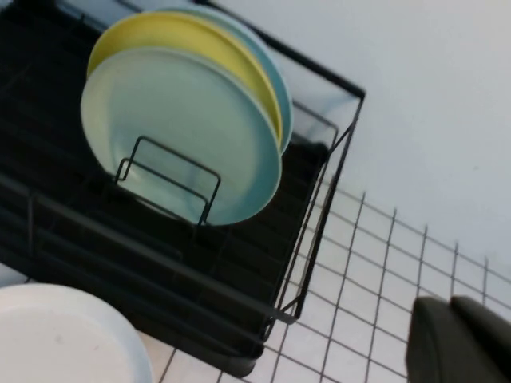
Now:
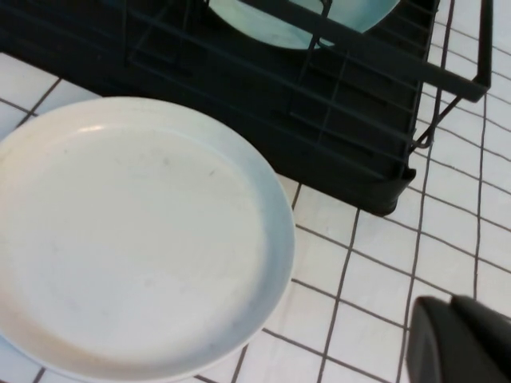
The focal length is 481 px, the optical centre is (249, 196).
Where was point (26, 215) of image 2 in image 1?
out of view
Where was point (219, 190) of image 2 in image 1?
[100, 363]
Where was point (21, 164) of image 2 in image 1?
out of view
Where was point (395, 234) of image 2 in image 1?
out of view
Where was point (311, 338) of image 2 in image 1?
out of view
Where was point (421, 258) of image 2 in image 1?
out of view
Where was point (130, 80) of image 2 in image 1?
[35, 260]
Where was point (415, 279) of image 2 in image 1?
out of view
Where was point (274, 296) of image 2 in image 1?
out of view
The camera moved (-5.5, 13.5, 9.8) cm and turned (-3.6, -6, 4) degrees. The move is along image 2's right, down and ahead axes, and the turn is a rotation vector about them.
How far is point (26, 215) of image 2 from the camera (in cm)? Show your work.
Match in image 1: out of view, so can't triangulate
Depth by eye ≈ 31.9 cm
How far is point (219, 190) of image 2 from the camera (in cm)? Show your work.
Match in image 1: (100, 363)
Lens distortion: small
With the camera's turn undone = (100, 363) rotated by (3.6, 6, -4) degrees = (166, 334)
Shift in y = 334 - 190 = 144 px
Pixels from centre = 334 - 196 = 138 px
Depth = (focal length * move down - pixels from centre * move ahead) / shift = (481 * 13.5 - 138 * 9.8) / 144 = (6493.5 - 1352.4) / 144 = 5141.1 / 144 = 35.7 cm
